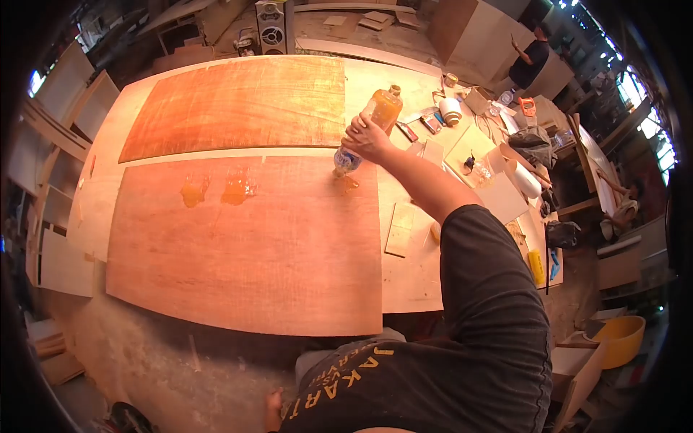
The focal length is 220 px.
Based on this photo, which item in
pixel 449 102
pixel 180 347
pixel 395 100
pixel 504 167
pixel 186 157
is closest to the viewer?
pixel 395 100

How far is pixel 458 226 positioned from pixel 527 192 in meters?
0.870

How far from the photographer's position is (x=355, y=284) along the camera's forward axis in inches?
26.41

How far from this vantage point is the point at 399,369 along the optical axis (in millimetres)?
231

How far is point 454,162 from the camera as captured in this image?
836mm

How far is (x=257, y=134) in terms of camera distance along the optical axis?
30.41 inches

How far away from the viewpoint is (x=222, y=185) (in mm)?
699

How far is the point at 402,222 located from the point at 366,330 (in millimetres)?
382

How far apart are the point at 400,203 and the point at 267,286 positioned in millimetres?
524

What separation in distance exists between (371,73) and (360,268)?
37.20 inches

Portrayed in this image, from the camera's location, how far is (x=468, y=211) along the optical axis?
0.282m

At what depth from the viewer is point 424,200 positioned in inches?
14.39

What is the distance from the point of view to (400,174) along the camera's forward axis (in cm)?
42.9

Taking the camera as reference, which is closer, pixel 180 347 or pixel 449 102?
pixel 449 102

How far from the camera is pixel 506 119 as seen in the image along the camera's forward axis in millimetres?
989

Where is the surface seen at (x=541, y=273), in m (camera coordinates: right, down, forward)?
(0.891, 0.248, 0.682)

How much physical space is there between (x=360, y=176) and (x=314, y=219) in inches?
8.72

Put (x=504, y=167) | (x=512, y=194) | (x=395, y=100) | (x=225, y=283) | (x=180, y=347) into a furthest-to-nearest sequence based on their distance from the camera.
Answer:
1. (x=180, y=347)
2. (x=504, y=167)
3. (x=225, y=283)
4. (x=395, y=100)
5. (x=512, y=194)

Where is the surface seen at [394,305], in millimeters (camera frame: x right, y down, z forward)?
(166, 283, 676)

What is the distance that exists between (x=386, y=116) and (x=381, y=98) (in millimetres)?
51

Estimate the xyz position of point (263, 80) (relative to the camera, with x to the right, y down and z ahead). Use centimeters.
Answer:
(-38.6, -65.7, 86.1)

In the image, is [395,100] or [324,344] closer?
[395,100]
